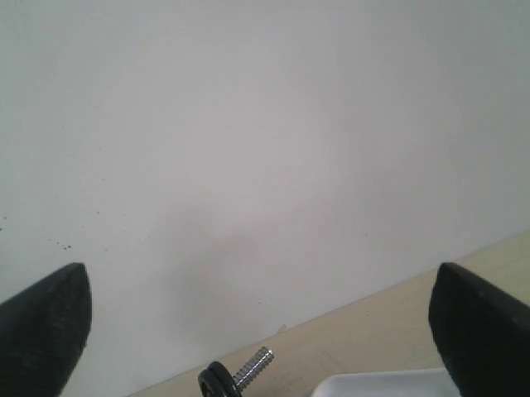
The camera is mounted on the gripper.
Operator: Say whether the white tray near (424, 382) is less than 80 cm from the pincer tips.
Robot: yes
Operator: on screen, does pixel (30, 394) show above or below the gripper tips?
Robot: below
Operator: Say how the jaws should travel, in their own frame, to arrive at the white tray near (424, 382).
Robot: right by 18.7 cm, down by 30.8 cm, forward by 25.6 cm
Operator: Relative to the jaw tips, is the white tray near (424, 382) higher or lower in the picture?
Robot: lower
